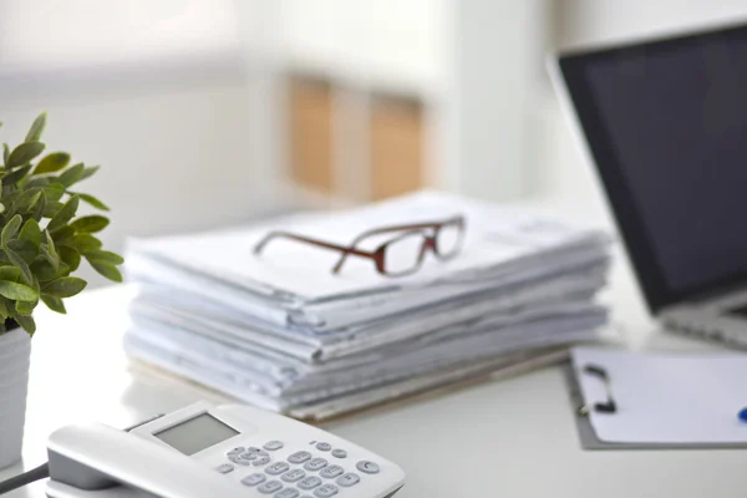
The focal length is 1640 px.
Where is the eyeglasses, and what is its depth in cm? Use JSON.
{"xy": [394, 248], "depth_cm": 123.8}
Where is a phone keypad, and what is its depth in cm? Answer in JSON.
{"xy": [295, 471], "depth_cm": 97.7}
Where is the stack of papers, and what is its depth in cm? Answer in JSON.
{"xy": [365, 308], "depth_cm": 112.5}
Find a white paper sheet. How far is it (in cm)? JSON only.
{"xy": [361, 274], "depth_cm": 116.9}
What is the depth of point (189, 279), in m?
1.184
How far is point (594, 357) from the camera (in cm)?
121.5
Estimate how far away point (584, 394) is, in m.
1.149
